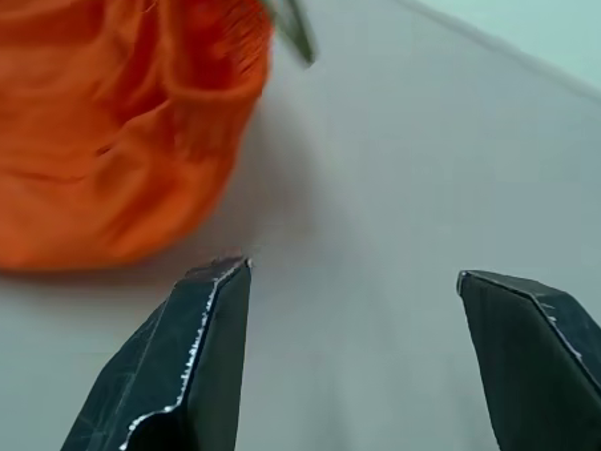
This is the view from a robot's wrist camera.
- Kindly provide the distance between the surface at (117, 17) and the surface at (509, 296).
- 0.266 metres.
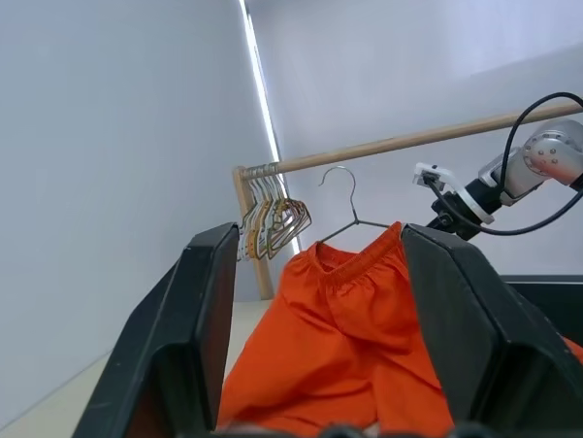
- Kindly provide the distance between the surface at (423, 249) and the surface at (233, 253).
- 0.046 metres.
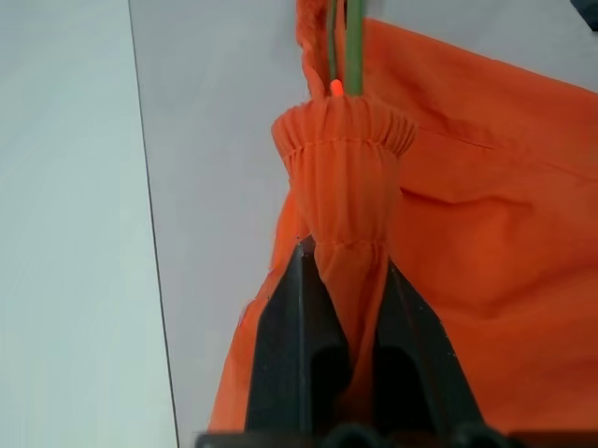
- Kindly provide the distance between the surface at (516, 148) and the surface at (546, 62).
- 0.093 metres.
